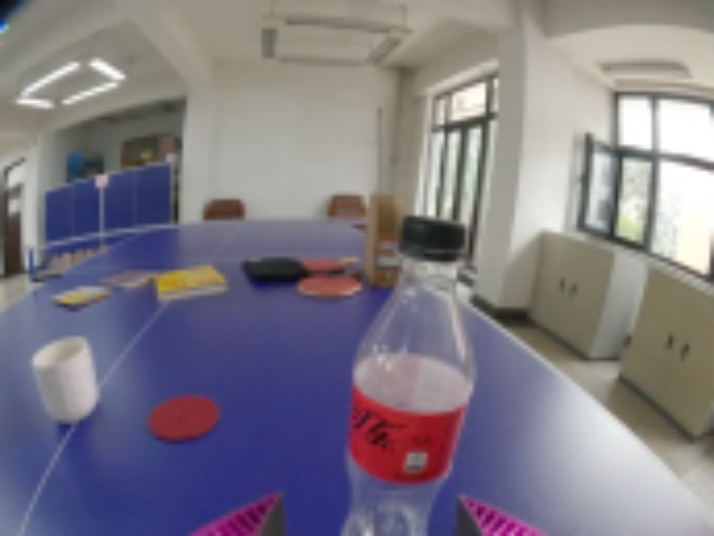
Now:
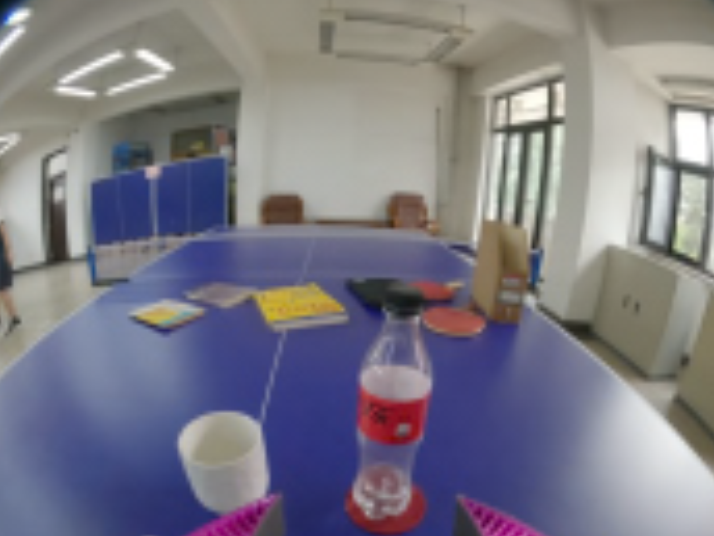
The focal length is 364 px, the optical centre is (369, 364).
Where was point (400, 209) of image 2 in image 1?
[339, 209]
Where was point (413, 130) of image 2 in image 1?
[353, 132]
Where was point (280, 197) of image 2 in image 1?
[222, 202]
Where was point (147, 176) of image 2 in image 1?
[97, 185]
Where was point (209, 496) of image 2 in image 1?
[49, 398]
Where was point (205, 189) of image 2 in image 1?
[150, 196]
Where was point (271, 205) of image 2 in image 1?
[214, 210]
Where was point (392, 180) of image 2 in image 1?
[332, 182]
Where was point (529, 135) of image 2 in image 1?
[467, 131]
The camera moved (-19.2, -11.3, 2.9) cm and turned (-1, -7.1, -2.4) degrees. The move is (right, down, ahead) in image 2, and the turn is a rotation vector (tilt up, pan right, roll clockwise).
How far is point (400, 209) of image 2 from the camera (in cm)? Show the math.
In image 1: (339, 209)
Lens distortion: too large to triangulate
Estimated depth ≈ 573.3 cm
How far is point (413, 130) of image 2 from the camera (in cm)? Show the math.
In image 1: (353, 132)
Lens distortion: too large to triangulate
Estimated depth ≈ 543.8 cm
